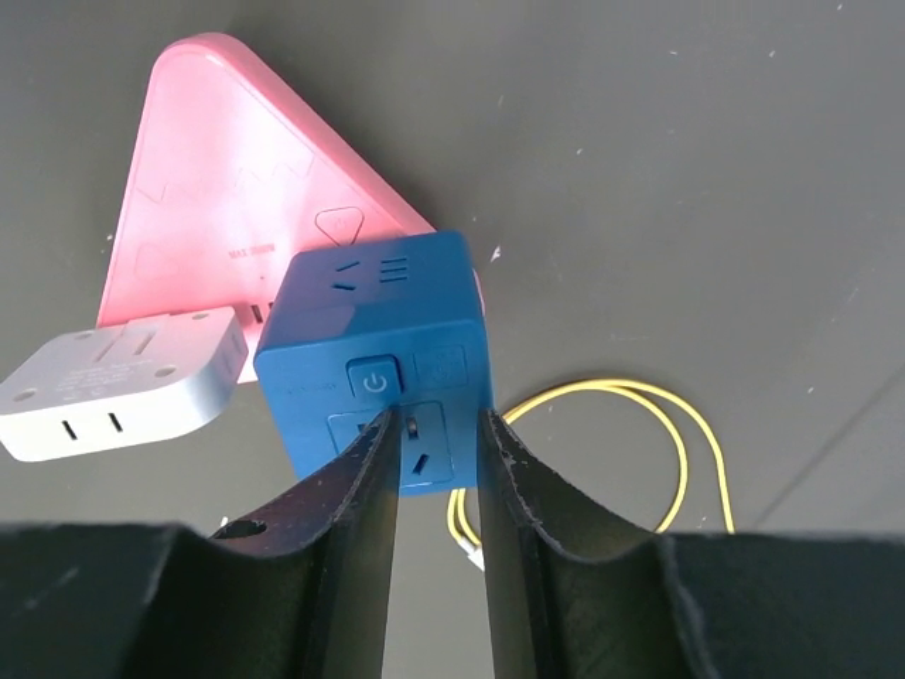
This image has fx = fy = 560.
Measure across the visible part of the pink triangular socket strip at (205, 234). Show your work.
Actual size ~ 10.1 cm
Endpoints: (118, 323), (320, 118)
Size in pixels = sqrt((320 - 118)**2 + (323 - 118)**2) = 288 px
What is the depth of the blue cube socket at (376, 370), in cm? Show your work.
Actual size ~ 5.7 cm
Endpoints: (263, 387), (487, 355)
Size in pixels = sqrt((487 - 263)**2 + (387 - 355)**2) = 226 px
Depth = focal length * actual size / size in pixels = 560 * 5.7 / 226 = 14.1 cm
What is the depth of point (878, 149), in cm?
22.4
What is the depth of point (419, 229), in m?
0.19
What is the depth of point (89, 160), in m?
0.21
